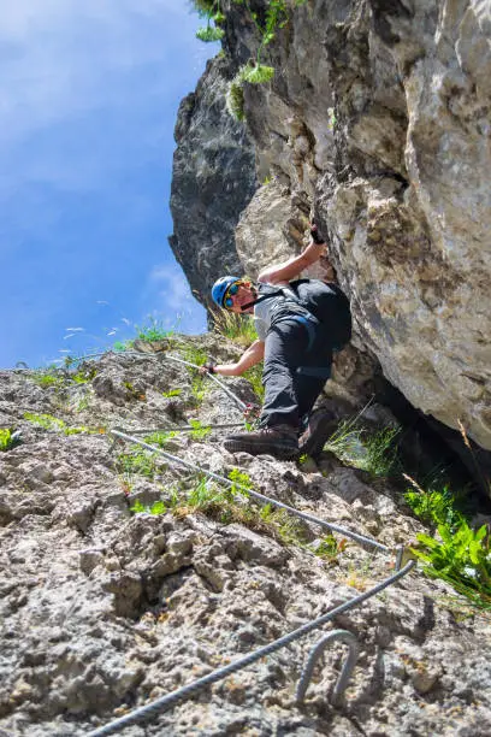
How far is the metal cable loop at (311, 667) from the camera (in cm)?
245.5
